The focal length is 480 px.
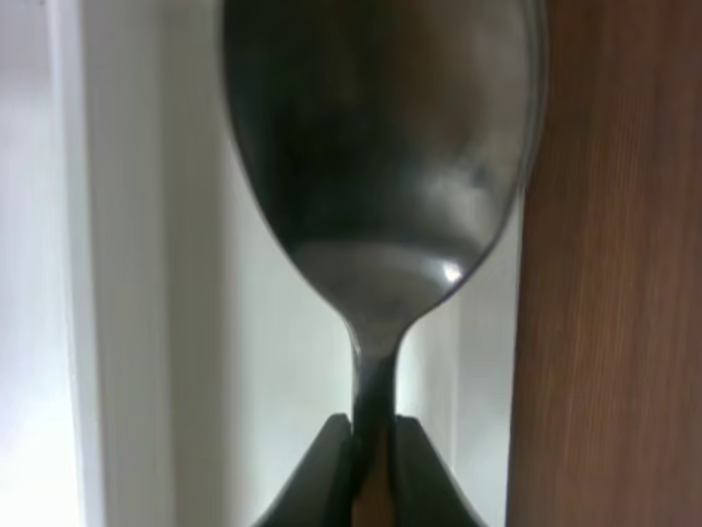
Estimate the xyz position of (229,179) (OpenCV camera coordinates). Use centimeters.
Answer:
(-4.0, -2.8, 16.2)

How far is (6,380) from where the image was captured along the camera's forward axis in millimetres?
157

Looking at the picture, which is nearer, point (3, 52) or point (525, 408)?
point (3, 52)

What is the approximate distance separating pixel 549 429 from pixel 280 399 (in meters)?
0.125

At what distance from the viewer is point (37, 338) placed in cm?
15.8

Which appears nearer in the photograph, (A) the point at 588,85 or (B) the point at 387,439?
(B) the point at 387,439

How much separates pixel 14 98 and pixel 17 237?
0.043 meters

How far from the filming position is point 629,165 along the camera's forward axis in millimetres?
216

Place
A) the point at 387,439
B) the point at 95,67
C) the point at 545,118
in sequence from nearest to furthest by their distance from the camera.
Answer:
1. the point at 387,439
2. the point at 95,67
3. the point at 545,118

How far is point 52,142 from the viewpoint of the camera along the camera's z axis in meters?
0.155

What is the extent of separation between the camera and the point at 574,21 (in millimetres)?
202

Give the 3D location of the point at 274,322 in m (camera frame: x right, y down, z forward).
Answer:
(-0.027, 0.021, 0.175)

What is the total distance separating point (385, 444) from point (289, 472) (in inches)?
4.26

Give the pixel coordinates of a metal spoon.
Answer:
[382, 133]

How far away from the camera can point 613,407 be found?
0.736ft

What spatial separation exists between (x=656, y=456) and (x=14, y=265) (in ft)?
0.945

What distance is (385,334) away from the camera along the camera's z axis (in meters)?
0.085

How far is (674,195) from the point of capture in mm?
224
